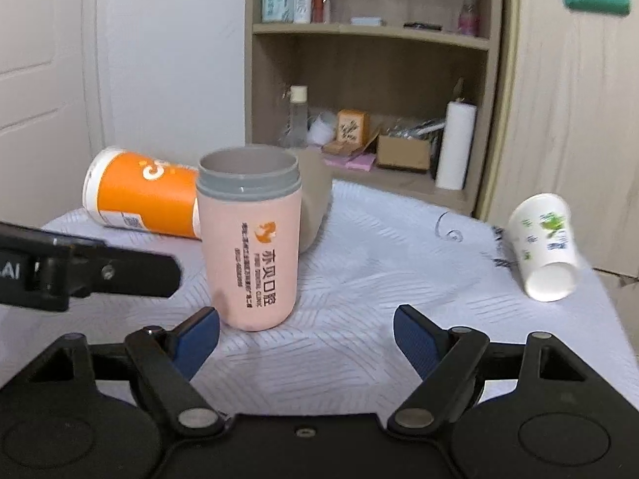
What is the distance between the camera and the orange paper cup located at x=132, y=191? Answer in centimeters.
That's 31.6 centimeters.
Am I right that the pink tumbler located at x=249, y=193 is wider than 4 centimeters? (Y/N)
Y
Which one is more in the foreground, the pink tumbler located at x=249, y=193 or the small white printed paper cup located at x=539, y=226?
The pink tumbler is closer to the camera.
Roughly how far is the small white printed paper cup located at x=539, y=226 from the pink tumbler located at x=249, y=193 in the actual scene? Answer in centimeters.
roughly 25.5 centimeters
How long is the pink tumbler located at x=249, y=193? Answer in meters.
Around 0.119 meters long.
